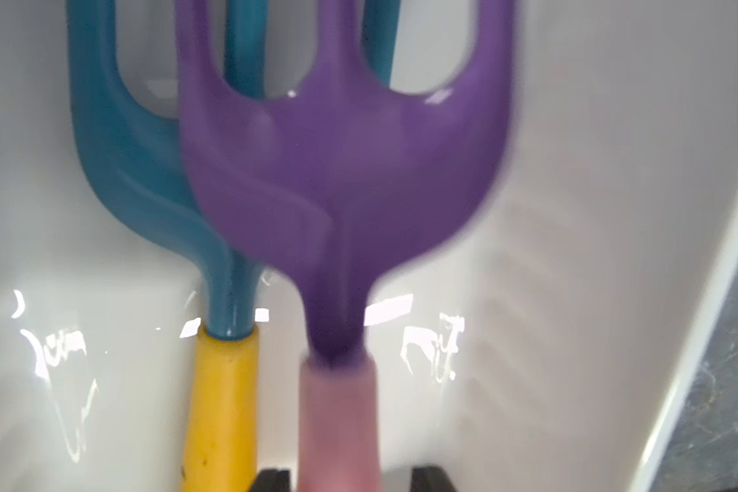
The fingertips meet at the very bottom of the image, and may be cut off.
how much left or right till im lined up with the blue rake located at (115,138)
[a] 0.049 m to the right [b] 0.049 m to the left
b

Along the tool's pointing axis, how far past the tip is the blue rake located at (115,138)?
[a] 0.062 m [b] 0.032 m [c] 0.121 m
b

